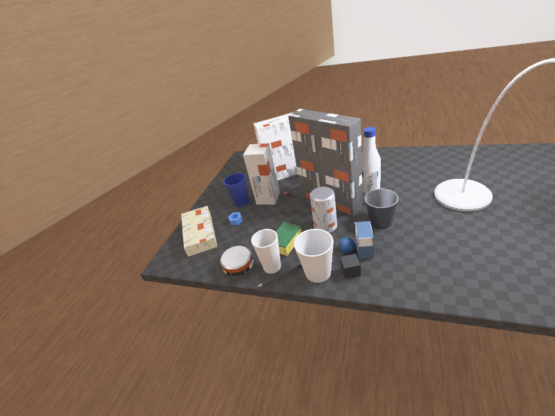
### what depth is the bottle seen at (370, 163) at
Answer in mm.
Approximately 886 mm

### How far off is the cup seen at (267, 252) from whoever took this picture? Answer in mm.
Approximately 764 mm

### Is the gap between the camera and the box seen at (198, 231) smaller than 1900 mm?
Yep

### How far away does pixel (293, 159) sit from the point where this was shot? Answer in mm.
Approximately 1140 mm

